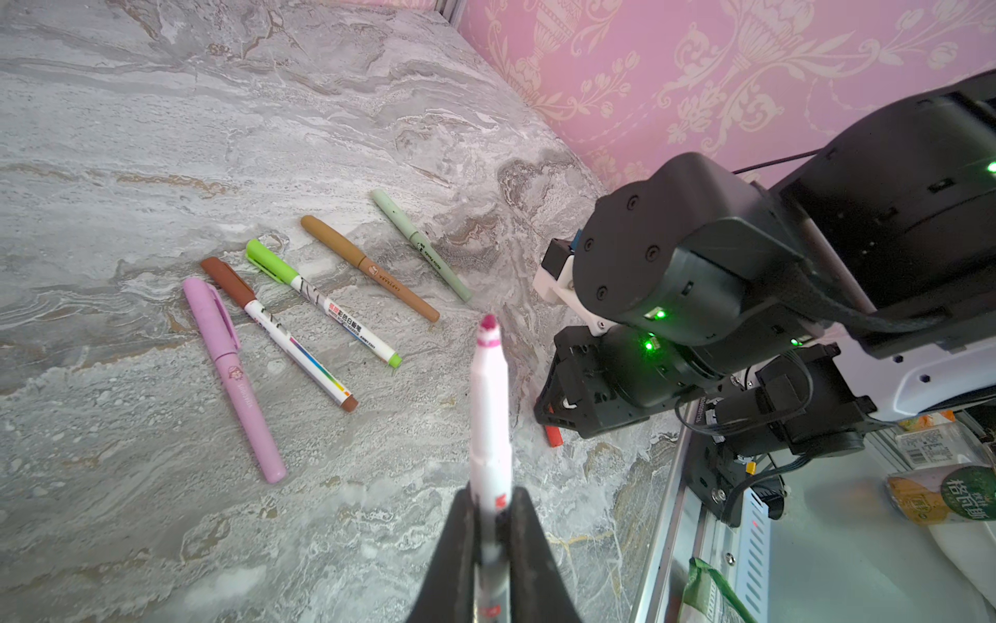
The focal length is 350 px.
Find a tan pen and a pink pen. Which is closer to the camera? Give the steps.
Tan pen: pixel (319, 230), depth: about 29.5 cm
Pink pen: pixel (209, 310), depth: about 22.9 cm
Compare the depths: 22.9 < 29.5
Answer: pink pen
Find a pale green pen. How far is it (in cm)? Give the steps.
Pixel: (385, 204)
Opposite edges: (373, 190), (471, 297)
Size in the image = sqrt((471 - 373)^2 + (297 - 190)^2) = 145 px
Real size: about 13.9 cm
Depth = focal length * real size / size in the image = 350 * 13.9 / 145 = 33.6 cm
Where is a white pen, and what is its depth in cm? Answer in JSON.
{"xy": [489, 368], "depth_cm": 7.8}
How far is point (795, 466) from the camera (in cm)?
35.7
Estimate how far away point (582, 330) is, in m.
0.244
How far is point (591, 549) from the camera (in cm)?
28.2
